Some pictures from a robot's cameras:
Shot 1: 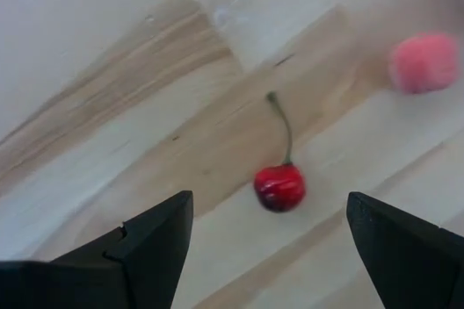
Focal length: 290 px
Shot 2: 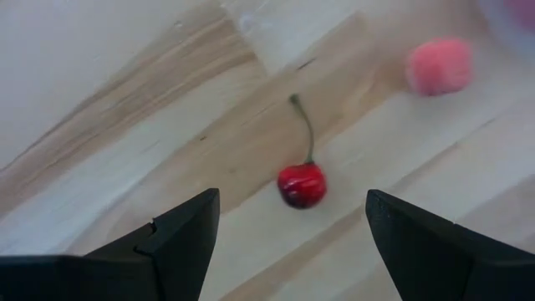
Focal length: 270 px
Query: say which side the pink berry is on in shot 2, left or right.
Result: right
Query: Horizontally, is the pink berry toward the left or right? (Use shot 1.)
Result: right
